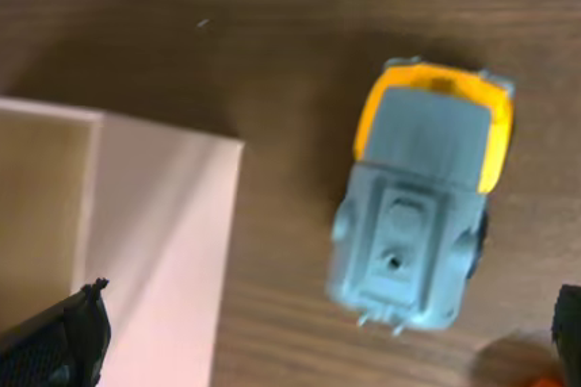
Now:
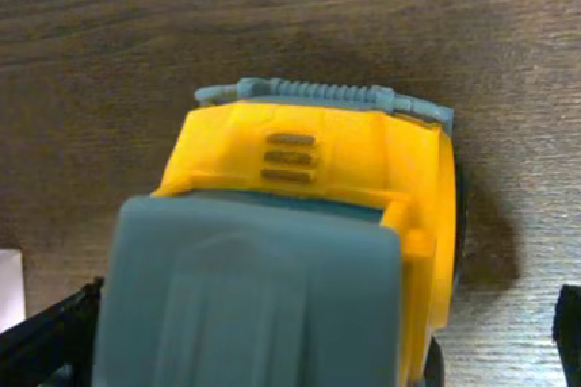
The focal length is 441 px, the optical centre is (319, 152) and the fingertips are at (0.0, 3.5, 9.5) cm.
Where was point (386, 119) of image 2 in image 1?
[482, 82]
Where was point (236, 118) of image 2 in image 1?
[416, 71]
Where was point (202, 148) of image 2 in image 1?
[401, 80]
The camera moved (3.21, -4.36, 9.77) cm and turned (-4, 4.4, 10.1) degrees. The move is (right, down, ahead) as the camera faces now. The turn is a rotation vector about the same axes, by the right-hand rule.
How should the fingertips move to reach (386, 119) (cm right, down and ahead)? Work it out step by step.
In image 1: (482, 82)
Lens distortion: small
Without the rotation = (482, 82) rotated by (4, -4.4, -10.1) degrees = (430, 28)
Parallax in y = 28 - 119 = -91 px
Pixels from centre = 28 - 152 = -124 px
Depth = (focal length * move down - pixels from centre * move ahead) / parallax = (441 * (-4.36) - (-124) * 9.77) / (-91) = (-1922.76 - (-1211.48)) / (-91) = -711.28 / (-91) = 7.8 cm
Right of the camera = (x - centre x) * depth / focal length = (386 - 319) * 7.8 / 441 = 1.2 cm
Down from the camera = (y - centre y) * depth / focal length = (119 - 152) * 7.8 / 441 = -0.6 cm
Offset = (right, down, depth) - fingertips = (1.2, -0.6, 7.8) - (0.0, 3.5, 9.5) = (1.2, -4.1, -1.7) cm
Between the fingers? no
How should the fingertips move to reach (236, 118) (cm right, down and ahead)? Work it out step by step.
In image 1: (416, 71)
Lens distortion: small
Without the rotation = (416, 71) rotated by (4, -4.4, -10.1) degrees = (364, 27)
Parallax in x = 364 - 236 = 128 px
Pixels from centre = 364 - 319 = 45 px
Depth = (focal length * move right - pixels from centre * move ahead) / parallax = (441 * 3.21 - 45 * 9.77) / 128 = (1415.61 - 439.65) / 128 = 975.96 / 128 = 7.6 cm
Right of the camera = (x - centre x) * depth / focal length = (236 - 319) * 7.6 / 441 = -1.4 cm
Down from the camera = (y - centre y) * depth / focal length = (118 - 152) * 7.6 / 441 = -0.6 cm
Offset = (right, down, depth) - fingertips = (-1.4, -0.6, 7.6) - (0.0, 3.5, 9.5) = (-1.4, -4.1, -1.9) cm
Between the fingers? no
